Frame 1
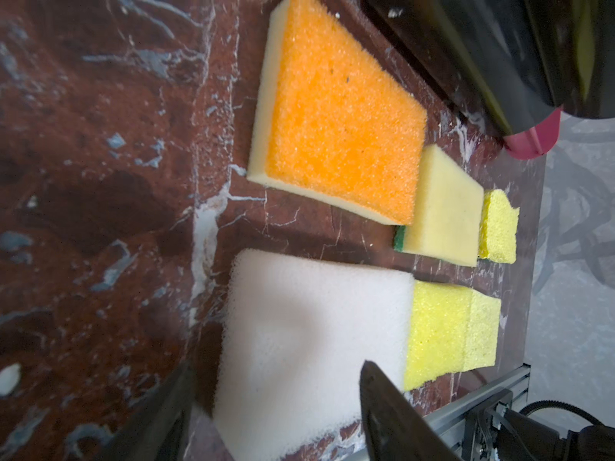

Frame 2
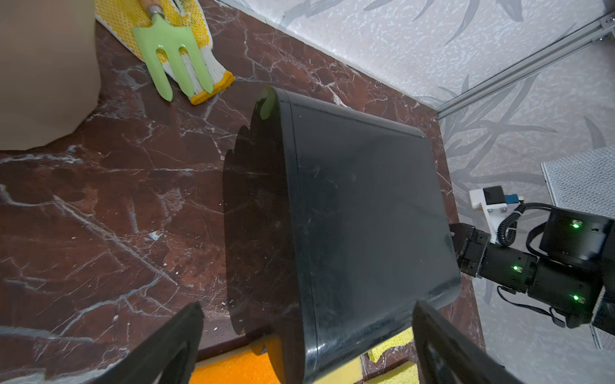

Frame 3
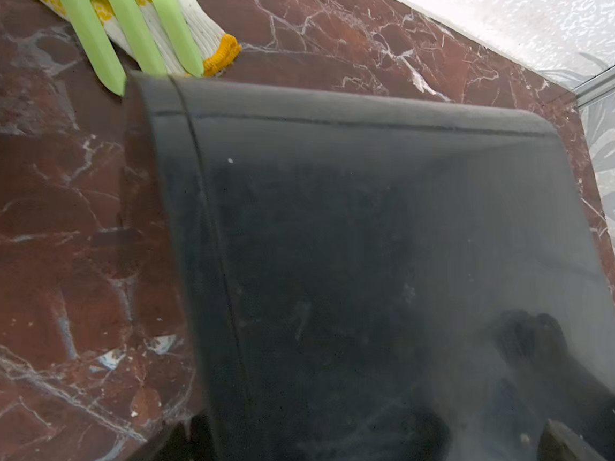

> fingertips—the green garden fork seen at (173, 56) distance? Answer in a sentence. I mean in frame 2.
I'd put it at 0.336 m.
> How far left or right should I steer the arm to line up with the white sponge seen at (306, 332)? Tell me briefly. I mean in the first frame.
Roughly 0.014 m to the right.
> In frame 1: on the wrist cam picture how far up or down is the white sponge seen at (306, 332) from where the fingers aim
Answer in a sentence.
Moving 0.002 m up aligns it.
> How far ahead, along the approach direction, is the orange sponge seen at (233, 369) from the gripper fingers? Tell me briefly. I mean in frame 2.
0.067 m ahead.
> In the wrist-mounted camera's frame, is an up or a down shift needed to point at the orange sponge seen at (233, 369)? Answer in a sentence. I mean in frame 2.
Go down to aim at the orange sponge seen at (233, 369).
